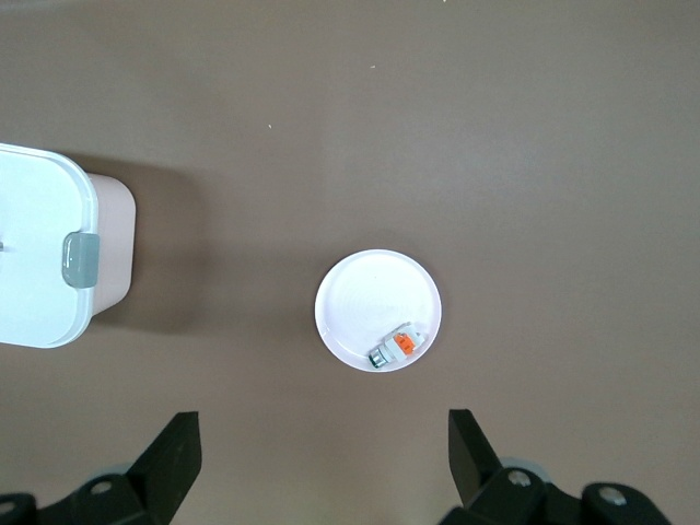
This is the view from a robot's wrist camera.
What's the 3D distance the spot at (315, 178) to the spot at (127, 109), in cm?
approx 29.6 cm
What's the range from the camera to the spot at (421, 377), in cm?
64.8 cm, roughly.
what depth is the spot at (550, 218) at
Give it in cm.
60.4 cm, roughly.
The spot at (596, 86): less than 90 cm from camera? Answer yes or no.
Yes
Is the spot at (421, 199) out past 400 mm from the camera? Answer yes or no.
Yes
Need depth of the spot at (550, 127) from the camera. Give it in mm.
587 mm.
